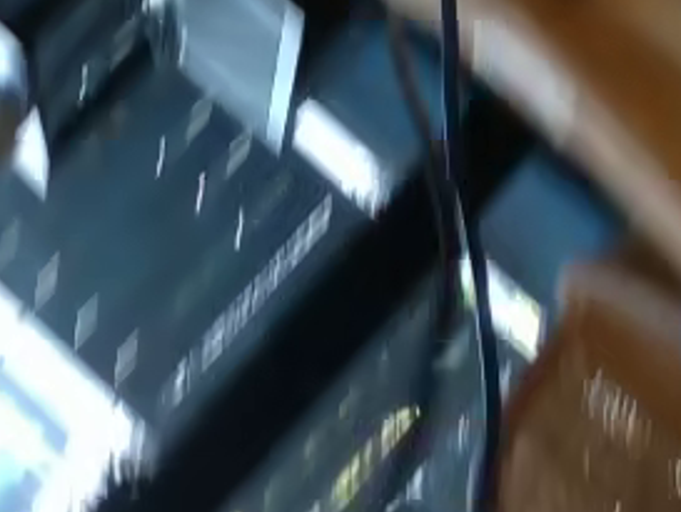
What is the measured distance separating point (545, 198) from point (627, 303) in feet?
1.520

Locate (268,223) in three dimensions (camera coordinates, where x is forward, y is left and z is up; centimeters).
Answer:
(258.4, 12.2, 5.5)

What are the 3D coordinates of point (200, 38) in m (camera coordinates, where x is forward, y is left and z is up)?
(2.030, 0.187, 0.292)

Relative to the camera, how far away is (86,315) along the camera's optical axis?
2.529 meters

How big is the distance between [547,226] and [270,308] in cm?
49.3

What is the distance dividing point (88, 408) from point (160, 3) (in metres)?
0.824

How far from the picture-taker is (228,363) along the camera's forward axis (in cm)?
248.5

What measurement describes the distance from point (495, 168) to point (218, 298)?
520 millimetres

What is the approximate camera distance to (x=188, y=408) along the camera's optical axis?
2.475m

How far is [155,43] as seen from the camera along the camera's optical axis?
6.644 ft

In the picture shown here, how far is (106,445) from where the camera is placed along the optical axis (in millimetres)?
2548

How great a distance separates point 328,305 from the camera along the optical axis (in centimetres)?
255.5

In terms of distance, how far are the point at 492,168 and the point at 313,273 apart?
1.190ft

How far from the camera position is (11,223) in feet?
8.198

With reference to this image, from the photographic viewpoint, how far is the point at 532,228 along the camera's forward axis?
8.618 feet

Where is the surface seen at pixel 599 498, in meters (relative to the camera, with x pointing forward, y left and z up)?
(2.283, -0.375, -0.352)

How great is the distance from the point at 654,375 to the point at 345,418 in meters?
0.588

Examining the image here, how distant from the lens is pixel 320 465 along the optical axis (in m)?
2.617
